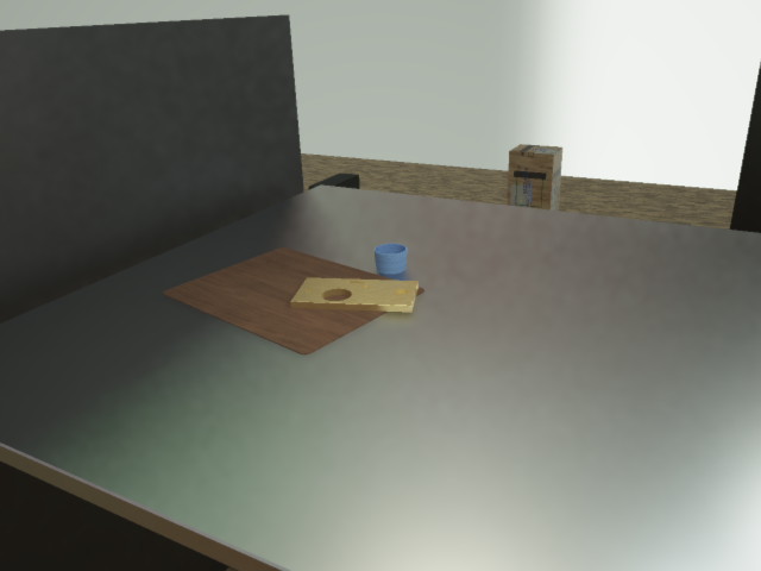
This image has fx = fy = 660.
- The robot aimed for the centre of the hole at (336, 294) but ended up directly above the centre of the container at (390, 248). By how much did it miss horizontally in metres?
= 0.159
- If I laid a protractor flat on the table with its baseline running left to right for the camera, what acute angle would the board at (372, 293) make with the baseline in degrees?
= 9
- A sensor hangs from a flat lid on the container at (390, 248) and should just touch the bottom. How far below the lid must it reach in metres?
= 0.033
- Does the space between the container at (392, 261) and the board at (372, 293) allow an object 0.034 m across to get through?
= yes
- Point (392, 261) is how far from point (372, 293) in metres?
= 0.110
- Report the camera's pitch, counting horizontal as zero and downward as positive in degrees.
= 23
